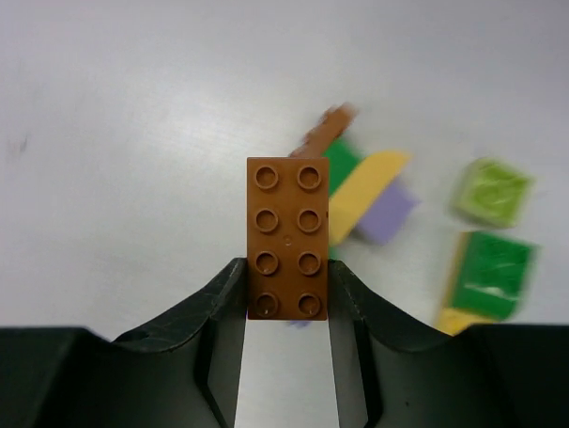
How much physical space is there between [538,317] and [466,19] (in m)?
0.19

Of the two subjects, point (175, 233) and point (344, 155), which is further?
point (175, 233)

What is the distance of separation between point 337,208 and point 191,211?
88mm

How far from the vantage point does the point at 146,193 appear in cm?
22.1

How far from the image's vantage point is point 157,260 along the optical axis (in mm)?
219

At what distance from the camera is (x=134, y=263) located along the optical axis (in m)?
0.22

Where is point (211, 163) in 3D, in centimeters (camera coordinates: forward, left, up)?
(22.1, 4.3, 3.0)

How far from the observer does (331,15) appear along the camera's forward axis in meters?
0.23

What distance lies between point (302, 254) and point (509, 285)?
0.415 feet

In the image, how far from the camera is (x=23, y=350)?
0.03 m

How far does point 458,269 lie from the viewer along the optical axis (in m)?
0.21

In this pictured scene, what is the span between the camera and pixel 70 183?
0.22 m

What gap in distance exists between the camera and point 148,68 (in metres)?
0.22

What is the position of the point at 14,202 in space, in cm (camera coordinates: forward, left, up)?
(22.0, 16.2, 0.7)

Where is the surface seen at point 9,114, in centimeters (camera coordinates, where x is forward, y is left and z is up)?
(22.3, 16.7, 6.0)

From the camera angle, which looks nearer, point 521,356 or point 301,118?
point 521,356

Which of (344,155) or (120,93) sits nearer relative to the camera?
(344,155)

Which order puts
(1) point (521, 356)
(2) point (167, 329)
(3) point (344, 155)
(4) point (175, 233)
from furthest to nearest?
1. (4) point (175, 233)
2. (3) point (344, 155)
3. (2) point (167, 329)
4. (1) point (521, 356)

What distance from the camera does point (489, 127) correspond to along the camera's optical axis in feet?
0.73

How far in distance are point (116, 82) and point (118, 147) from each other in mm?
40

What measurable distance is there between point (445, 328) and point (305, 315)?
11.5 centimetres

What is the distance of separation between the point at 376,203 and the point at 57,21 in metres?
0.22

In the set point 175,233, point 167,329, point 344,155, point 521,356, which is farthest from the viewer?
point 175,233
